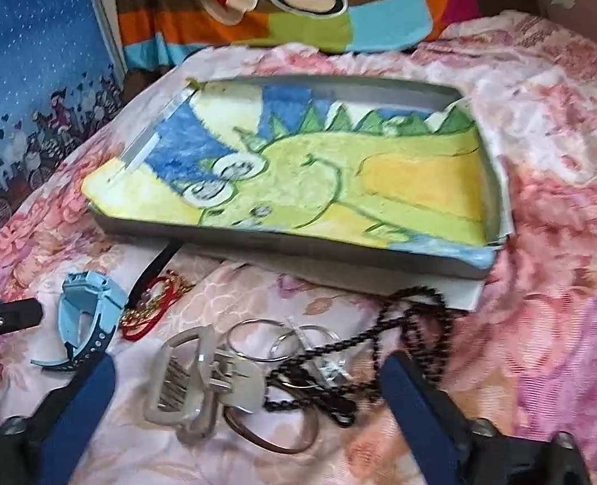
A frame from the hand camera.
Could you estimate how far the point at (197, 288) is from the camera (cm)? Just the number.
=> 22.5
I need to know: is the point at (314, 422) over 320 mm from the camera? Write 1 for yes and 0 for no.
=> 0
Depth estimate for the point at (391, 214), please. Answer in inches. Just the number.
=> 10.4
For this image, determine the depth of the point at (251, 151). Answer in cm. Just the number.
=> 35.0
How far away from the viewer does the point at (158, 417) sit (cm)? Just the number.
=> 14.1
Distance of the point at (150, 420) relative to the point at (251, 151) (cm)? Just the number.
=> 27.9
